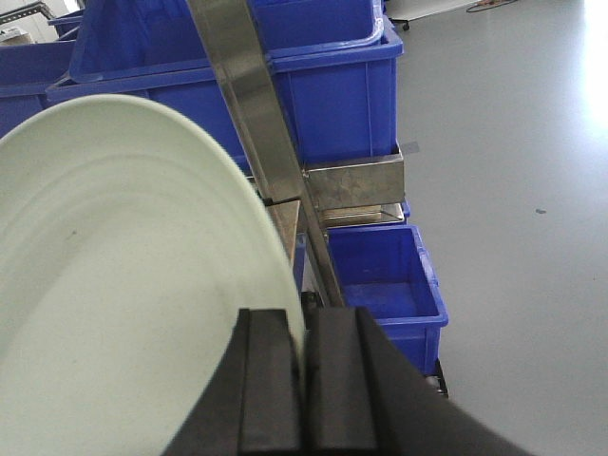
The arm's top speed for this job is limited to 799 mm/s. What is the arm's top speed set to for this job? 799 mm/s
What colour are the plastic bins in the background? The bins are blue.
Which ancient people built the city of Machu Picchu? The Inca
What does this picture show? A pale, round plate-like object is held up close to the camera by dark gripper fingers, with plastic bins on a metal frame and a grey floor behind it.
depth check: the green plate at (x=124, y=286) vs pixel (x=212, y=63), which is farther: That's pixel (x=212, y=63).
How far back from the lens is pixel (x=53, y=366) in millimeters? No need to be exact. It's about 169mm away.
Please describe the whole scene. A pale, smooth, plate-like object fills much of the left side, close to the camera and next to dark gripper fingers at the bottom. Behind it, blue plastic bins sit on a metal frame at different heights. The right side is mostly plain grey floor.
